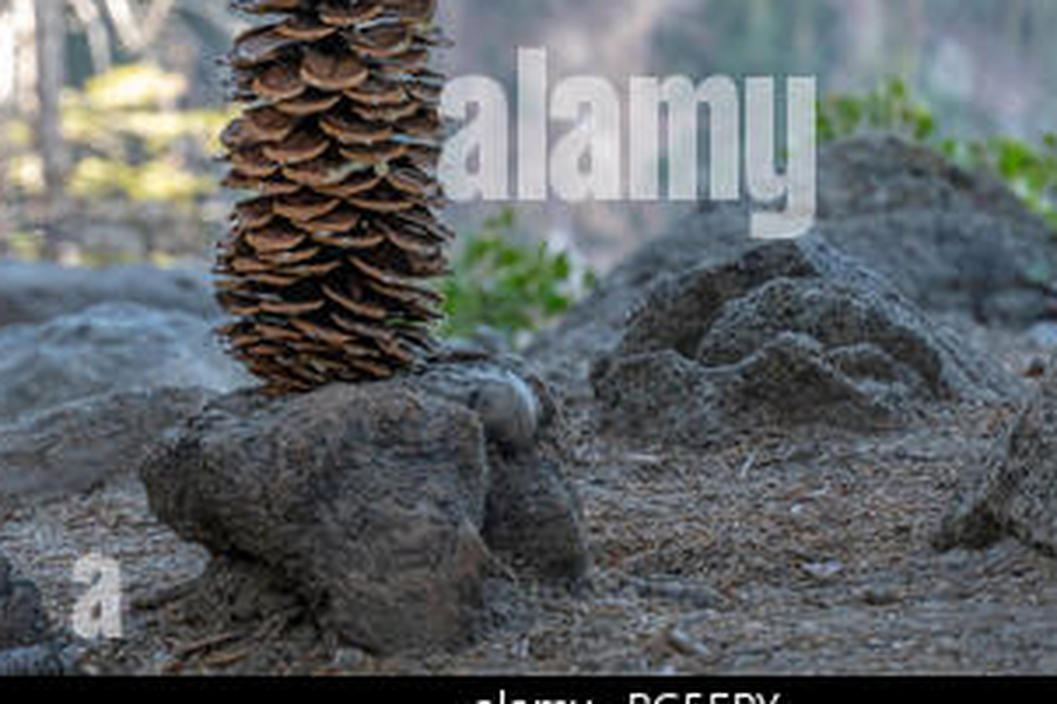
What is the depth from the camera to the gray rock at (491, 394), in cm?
265.8
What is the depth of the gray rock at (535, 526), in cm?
259.4
